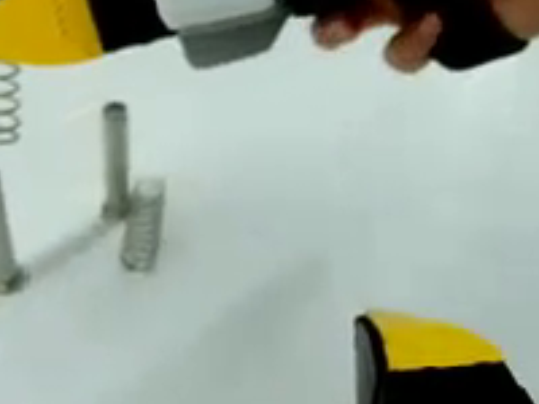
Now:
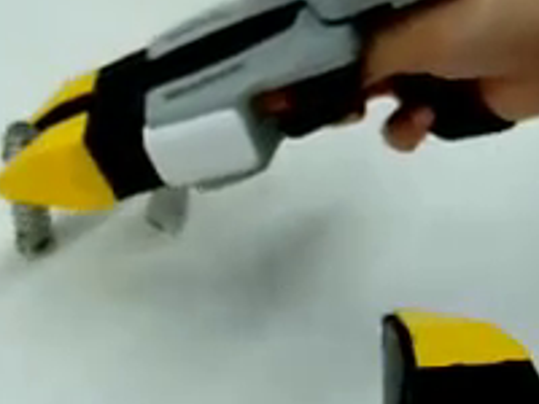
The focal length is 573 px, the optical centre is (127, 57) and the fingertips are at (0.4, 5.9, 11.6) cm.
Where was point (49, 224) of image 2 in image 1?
[20, 265]
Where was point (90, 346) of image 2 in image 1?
[71, 380]
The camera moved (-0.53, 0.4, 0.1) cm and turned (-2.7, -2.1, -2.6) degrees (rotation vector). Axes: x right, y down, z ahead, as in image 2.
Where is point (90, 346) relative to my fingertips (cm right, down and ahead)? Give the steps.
Same point in image 1: (71, 380)
Lens distortion: too large to triangulate
Depth ≈ 18.2 cm
Right of the camera ≈ -1.3 cm
Down from the camera ≈ 10.1 cm
From the fingertips = (right, down, depth) − fingertips = (-1.3, 10.1, 18.2) − (0.4, 5.9, 11.6) = (-1.7, 4.2, 6.6) cm
Is that point where the fingertips would close? no
